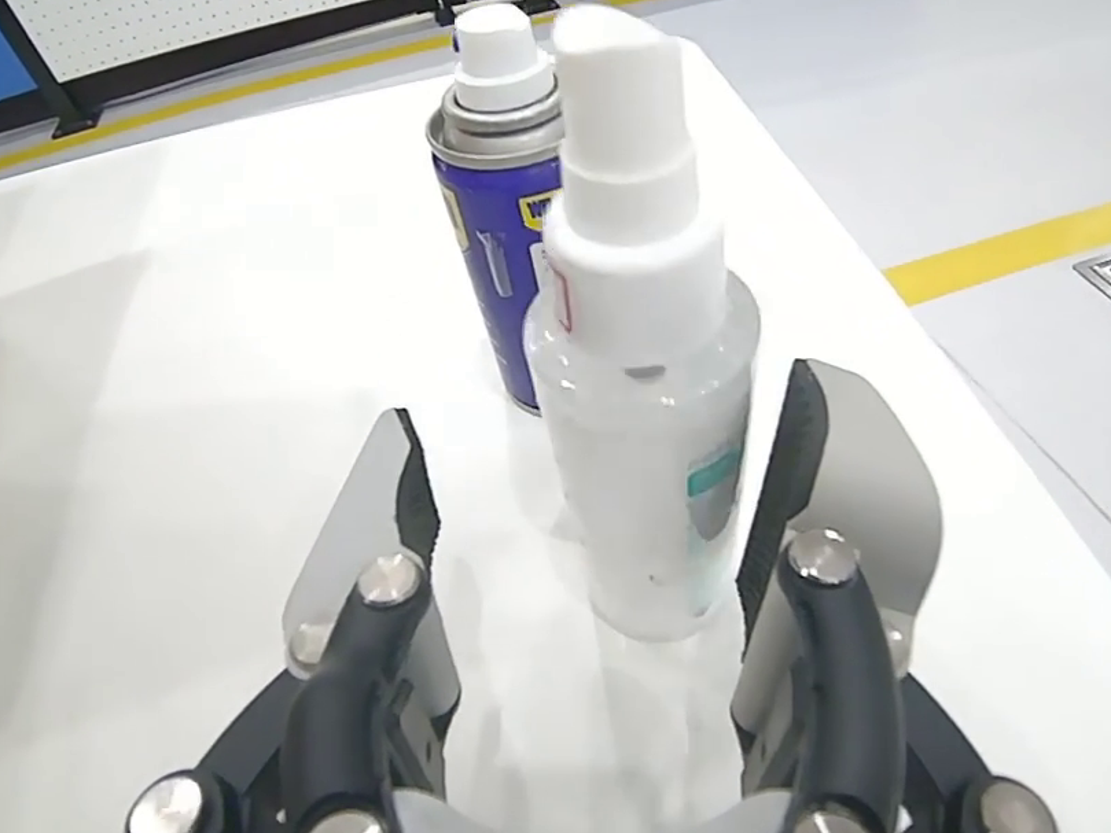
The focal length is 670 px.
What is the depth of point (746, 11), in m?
1.954
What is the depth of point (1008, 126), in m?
1.434
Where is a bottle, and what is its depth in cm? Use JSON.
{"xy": [637, 327], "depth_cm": 9.4}
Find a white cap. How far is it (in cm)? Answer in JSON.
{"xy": [504, 70], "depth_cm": 14.7}
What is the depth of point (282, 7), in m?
1.930
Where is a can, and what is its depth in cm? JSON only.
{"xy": [497, 166], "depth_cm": 15.4}
